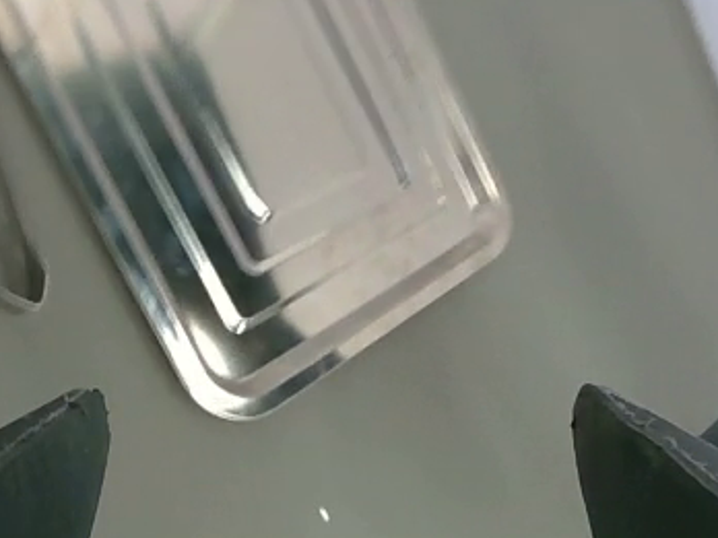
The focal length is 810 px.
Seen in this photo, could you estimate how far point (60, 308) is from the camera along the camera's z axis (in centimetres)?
35.9

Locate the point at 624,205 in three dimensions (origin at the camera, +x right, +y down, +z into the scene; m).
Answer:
(0.204, -0.049, 0.631)

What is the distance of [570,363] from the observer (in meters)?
0.556

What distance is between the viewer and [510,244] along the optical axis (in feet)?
1.787

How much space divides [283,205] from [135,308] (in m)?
0.105

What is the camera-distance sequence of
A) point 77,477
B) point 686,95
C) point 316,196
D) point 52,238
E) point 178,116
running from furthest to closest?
point 686,95 → point 316,196 → point 178,116 → point 52,238 → point 77,477

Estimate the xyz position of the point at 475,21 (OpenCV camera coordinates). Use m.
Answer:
(0.081, -0.172, 0.572)

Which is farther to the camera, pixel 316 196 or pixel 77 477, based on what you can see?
pixel 316 196

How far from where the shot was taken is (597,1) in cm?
67.1

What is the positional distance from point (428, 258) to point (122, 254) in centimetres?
19.3

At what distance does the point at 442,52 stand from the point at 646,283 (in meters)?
0.243

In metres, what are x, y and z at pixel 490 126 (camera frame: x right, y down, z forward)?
(0.089, -0.096, 0.557)

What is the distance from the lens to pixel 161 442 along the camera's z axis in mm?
374

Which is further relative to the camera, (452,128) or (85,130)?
(452,128)

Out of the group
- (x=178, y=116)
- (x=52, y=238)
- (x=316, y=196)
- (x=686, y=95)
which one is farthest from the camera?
(x=686, y=95)

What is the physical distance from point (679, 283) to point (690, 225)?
57 mm

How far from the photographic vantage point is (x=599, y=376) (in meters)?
0.571

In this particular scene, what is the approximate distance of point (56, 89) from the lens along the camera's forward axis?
0.379 metres

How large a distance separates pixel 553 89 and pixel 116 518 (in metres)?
0.435

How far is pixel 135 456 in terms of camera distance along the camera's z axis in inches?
14.37

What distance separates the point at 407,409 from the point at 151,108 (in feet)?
0.712

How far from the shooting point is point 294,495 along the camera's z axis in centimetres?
40.9

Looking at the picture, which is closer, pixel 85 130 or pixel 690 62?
pixel 85 130
